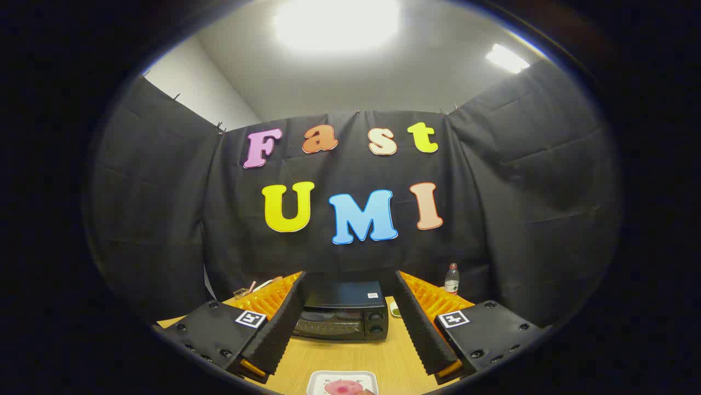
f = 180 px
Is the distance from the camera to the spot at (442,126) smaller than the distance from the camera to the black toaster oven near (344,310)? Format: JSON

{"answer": false}

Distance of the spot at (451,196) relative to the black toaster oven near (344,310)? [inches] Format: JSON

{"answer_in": 36.7}

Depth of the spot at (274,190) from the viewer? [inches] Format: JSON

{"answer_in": 37.8}

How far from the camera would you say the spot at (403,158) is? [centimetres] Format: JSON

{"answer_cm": 106.0}

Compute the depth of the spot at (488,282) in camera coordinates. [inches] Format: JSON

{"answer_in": 29.1}

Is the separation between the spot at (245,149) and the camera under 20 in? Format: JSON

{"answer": false}

